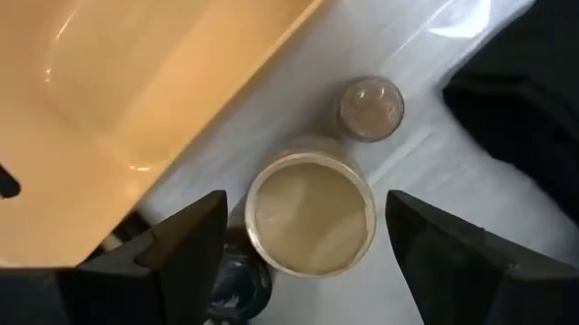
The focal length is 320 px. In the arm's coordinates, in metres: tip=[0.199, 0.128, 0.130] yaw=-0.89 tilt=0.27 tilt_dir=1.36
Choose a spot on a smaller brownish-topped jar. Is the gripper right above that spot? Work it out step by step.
Smaller brownish-topped jar: at (370, 108)
Spot straight below the gripper: (317, 183)
Error right in the image ~ 0.026 m
Error up in the image ~ 0.033 m
Image right, in the arm's axes = (cos(yaw), sin(yaw)) = (cos(-0.89), sin(-0.89)) = (0.629, -0.777)
Image up, in the arm's axes = (-sin(yaw), cos(yaw)) = (0.777, 0.629)
Move = error right * image right + error up * image up = 0.026 * (0.629, -0.777) + 0.033 * (0.777, 0.629) = (0.042, 0.001) m
Goal = tip + move = (0.199, 0.128) + (0.042, 0.001) = (0.241, 0.129) m
Distance to move = sqrt(0.042**2 + 0.001**2) = 0.042 m
Lined up (within 0.02 m)? 0.042 >= 0.02, so no
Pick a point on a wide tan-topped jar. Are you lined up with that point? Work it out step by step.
Wide tan-topped jar: at (311, 216)
Spot straight below the gripper: (317, 183)
Error right in the image ~ -0.003 m
Error up in the image ~ -0.016 m
Image right, in the arm's axes = (cos(yaw), sin(yaw)) = (cos(-0.89), sin(-0.89)) = (0.629, -0.777)
Image up, in the arm's axes = (-sin(yaw), cos(yaw)) = (0.777, 0.629)
Move = error right * image right + error up * image up = -0.003 * (0.629, -0.777) + (-0.016) * (0.777, 0.629) = (-0.014, -0.008) m
Goal = tip + move = (0.199, 0.128) + (-0.014, -0.008) = (0.185, 0.120) m
Distance to move = sqrt((-0.014)**2 + (-0.008)**2) = 0.016 m
Lined up (within 0.02 m)? 0.016 < 0.02, so yes
